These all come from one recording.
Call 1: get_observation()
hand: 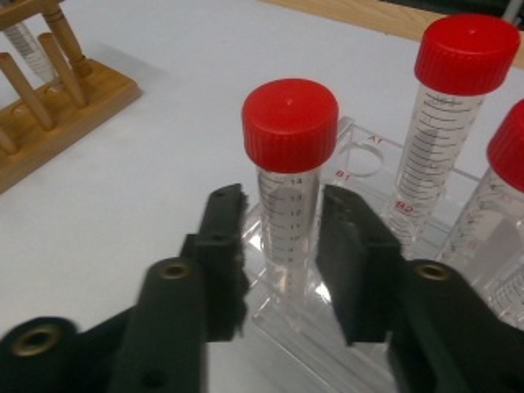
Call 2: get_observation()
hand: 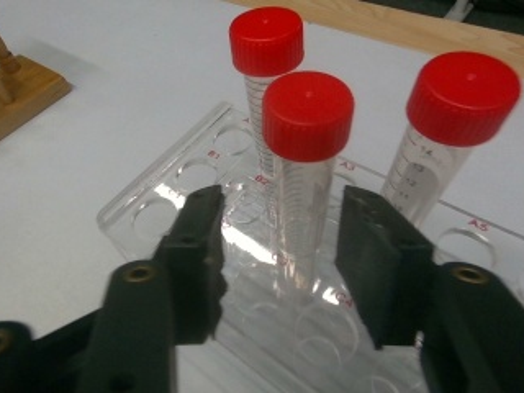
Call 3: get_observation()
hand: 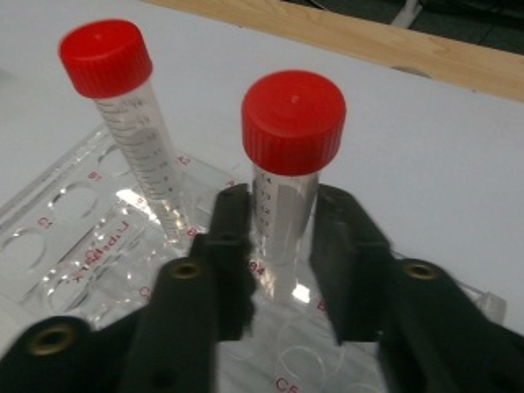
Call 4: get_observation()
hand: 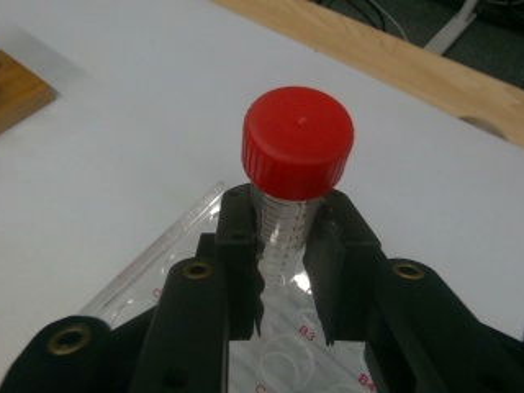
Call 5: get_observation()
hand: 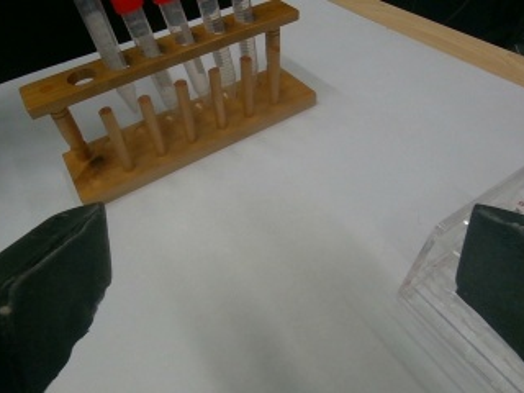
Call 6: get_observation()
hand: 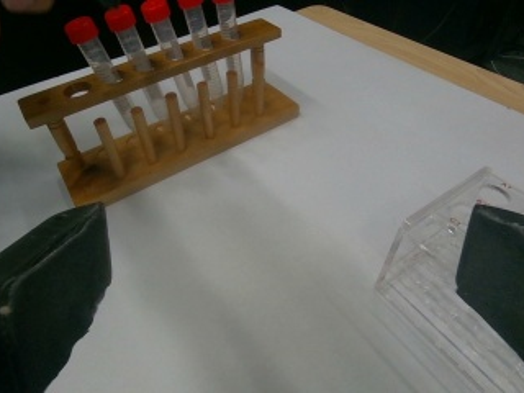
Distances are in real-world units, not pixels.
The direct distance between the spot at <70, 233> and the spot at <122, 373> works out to 7.2 inches.
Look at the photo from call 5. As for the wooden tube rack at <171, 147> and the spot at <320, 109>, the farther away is the spot at <320, 109>.
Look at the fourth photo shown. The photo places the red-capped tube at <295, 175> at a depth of 2.3 inches.
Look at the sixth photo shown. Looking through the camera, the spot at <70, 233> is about 2.7 inches away.
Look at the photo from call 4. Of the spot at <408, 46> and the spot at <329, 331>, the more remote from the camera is the spot at <408, 46>.
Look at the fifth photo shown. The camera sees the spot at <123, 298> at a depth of 9.3 inches.
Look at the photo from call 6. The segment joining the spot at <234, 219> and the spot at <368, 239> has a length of 4.2 inches.
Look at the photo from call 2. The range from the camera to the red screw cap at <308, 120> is 2.9 inches.
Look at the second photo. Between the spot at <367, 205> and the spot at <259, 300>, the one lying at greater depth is the spot at <259, 300>.
